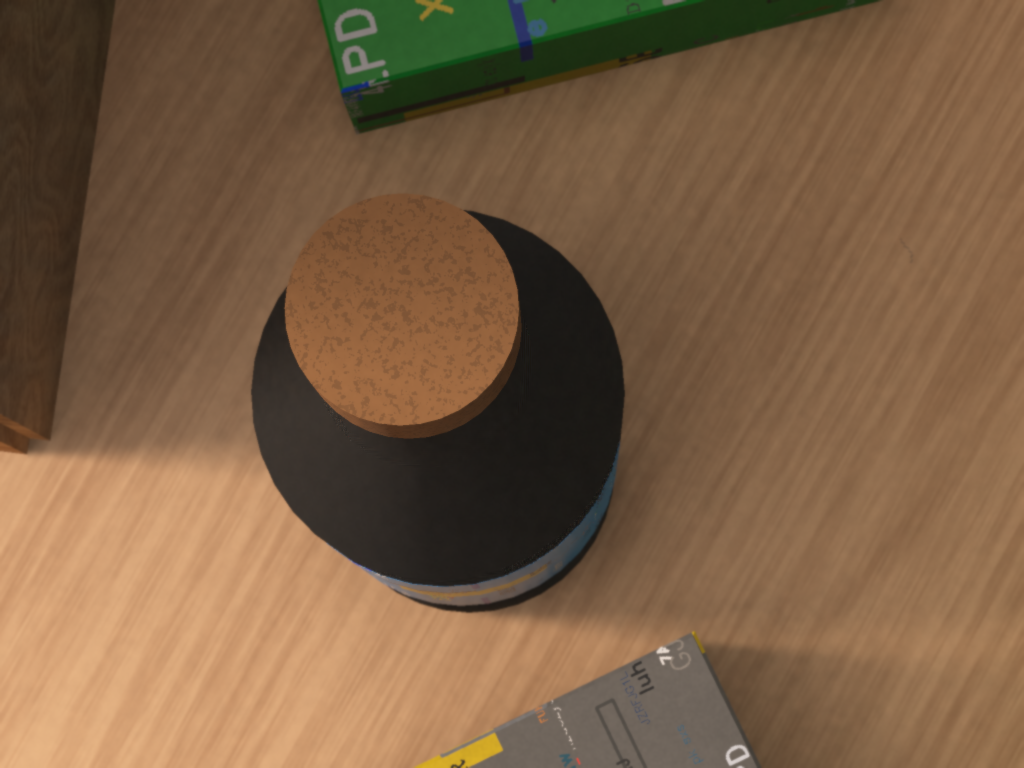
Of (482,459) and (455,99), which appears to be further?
(455,99)

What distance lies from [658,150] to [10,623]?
16.8cm

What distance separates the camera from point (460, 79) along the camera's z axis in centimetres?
57.7

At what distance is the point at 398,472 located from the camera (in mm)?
419

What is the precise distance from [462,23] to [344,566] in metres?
0.116

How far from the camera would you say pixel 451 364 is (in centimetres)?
36.4

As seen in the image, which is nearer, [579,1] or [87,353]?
[579,1]

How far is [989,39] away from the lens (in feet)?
1.977

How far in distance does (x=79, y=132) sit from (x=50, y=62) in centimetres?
3.8

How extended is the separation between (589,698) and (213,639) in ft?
0.347

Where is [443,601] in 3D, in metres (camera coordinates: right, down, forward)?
(-0.013, 0.041, 0.539)

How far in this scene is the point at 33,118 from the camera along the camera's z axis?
54.2cm

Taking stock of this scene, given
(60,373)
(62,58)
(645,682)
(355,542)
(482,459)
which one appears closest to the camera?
(482,459)

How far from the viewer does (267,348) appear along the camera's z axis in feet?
1.482

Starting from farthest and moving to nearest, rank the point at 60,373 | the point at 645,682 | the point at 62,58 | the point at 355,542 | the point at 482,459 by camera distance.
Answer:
the point at 60,373 > the point at 62,58 > the point at 645,682 > the point at 355,542 > the point at 482,459

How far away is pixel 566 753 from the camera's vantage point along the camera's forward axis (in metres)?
0.517

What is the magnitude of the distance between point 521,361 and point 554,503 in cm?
5.4

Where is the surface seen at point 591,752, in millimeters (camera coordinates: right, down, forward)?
(14, 67, 517)

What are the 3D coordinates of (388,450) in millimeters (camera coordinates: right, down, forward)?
(-17, 9, 401)

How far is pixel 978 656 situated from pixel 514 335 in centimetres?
25.1

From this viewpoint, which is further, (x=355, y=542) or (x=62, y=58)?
(x=62, y=58)

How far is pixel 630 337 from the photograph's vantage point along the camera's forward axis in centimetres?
59.7

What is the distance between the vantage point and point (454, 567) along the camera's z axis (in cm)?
45.0
